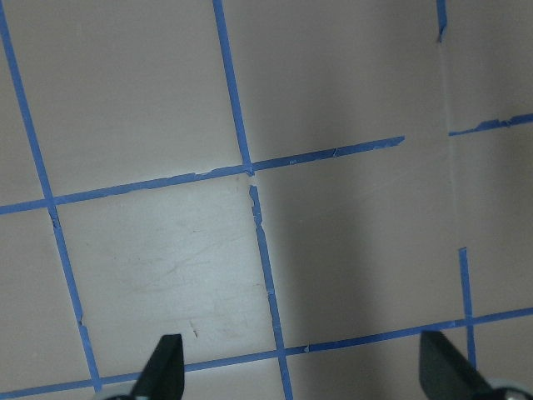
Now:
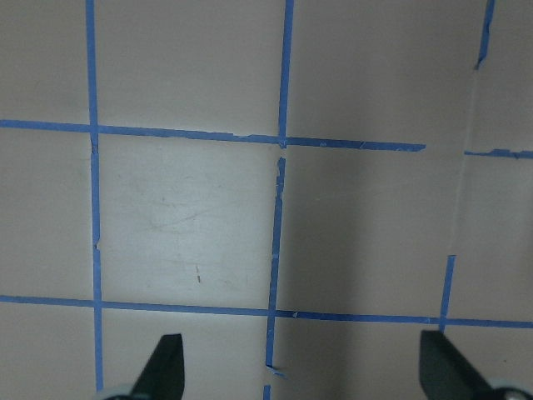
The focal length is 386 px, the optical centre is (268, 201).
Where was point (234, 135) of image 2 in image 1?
[196, 174]
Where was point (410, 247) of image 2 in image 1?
[414, 250]
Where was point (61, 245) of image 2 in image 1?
[45, 329]
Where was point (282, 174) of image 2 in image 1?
[257, 203]
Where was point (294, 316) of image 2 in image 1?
[306, 351]
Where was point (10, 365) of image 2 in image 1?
out of view
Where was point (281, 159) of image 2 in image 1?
[252, 188]
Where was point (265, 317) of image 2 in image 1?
[275, 359]
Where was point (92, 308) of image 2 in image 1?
[91, 387]
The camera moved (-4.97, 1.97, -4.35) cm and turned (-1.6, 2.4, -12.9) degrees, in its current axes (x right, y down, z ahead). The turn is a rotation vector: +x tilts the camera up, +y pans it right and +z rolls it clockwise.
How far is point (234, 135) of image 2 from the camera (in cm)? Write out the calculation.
Match in image 1: (196, 174)
Lens distortion: small
Without the rotation = (196, 174) rotated by (1.6, -2.4, 12.9) degrees = (188, 146)
Parallax in x = 188 - 234 = -46 px
Pixels from centre = 188 - 268 = -80 px
Depth = (focal length * move right - pixels from centre * move ahead) / parallax = (386 * (-4.97) - (-80) * (-4.35)) / (-46) = (-1918.42 - 348) / (-46) = -2266.42 / (-46) = 49.3 cm
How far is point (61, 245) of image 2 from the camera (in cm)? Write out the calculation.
Match in image 1: (45, 329)
Lens distortion: small
Without the rotation = (45, 329) rotated by (1.6, -2.4, 12.9) degrees = (2, 265)
Parallax in x = 2 - 61 = -59 px
Pixels from centre = 2 - 268 = -266 px
Depth = (focal length * move right - pixels from centre * move ahead) / parallax = (386 * (-4.97) - (-266) * (-4.35)) / (-59) = (-1918.42 - 1157.1) / (-59) = -3075.52 / (-59) = 52.1 cm
